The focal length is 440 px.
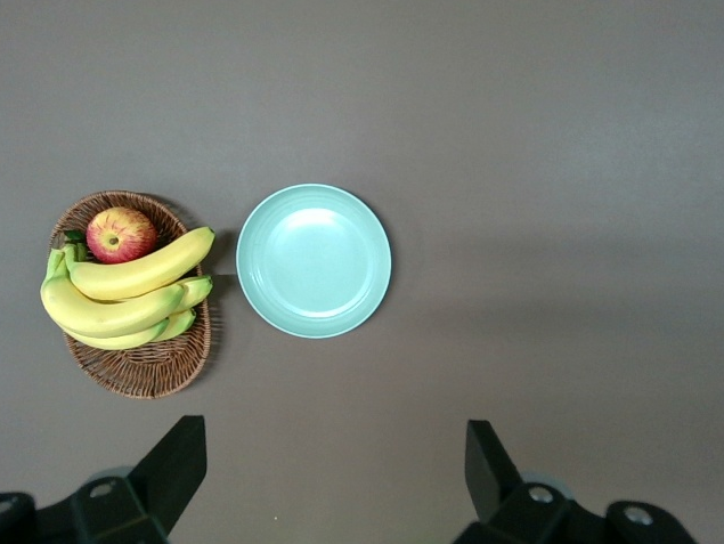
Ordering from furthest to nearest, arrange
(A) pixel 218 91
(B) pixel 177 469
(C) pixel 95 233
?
1. (A) pixel 218 91
2. (C) pixel 95 233
3. (B) pixel 177 469

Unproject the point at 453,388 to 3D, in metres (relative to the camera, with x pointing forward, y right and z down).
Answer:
(0.604, 0.125, 0.160)

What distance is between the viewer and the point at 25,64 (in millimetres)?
566

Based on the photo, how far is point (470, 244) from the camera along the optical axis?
57.2 cm

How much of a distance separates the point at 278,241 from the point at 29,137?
0.356 m

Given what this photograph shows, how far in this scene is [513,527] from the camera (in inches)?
3.48

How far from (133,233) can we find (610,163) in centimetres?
58.9

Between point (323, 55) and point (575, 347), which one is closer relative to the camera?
point (323, 55)

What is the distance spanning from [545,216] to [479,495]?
0.492 m

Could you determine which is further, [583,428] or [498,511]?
[583,428]

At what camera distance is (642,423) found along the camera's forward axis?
0.597 metres

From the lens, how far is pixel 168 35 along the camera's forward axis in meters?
0.551

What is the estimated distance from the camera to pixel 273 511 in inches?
25.72

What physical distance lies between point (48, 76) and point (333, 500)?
0.691 metres

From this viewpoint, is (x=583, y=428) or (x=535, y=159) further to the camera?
(x=583, y=428)

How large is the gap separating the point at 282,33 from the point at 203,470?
0.535 metres

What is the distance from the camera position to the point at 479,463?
0.433 ft

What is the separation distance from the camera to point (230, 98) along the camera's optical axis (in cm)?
55.8

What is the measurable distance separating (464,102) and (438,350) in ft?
1.053

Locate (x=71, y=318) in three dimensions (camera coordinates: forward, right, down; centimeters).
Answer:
(50.5, -33.4, 5.4)

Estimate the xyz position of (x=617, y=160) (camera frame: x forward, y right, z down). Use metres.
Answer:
(0.544, 0.317, -0.139)

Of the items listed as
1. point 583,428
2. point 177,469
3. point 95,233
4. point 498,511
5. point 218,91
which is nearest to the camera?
point 498,511

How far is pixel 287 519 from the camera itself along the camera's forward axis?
0.654 metres
